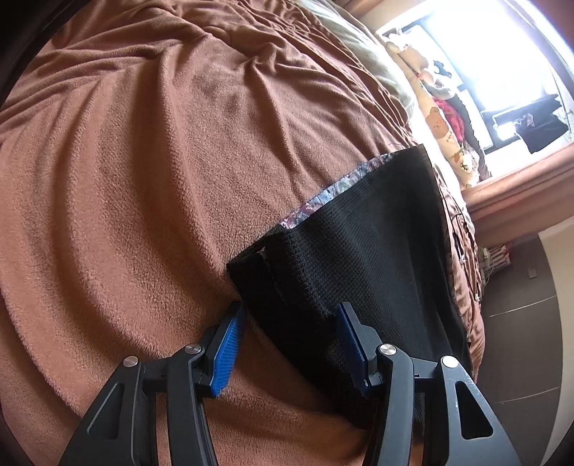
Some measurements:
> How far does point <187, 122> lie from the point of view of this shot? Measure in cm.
Roughly 12.3 cm
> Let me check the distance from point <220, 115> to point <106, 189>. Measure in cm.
Roughly 10.5 cm
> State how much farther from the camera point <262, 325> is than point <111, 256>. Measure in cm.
Roughly 3.8 cm
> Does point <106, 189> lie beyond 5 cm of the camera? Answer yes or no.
Yes
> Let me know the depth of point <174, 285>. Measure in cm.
Roughly 9.3 cm
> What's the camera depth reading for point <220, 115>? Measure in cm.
Roughly 14.4 cm
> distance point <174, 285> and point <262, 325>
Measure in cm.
Roughly 5.1 cm
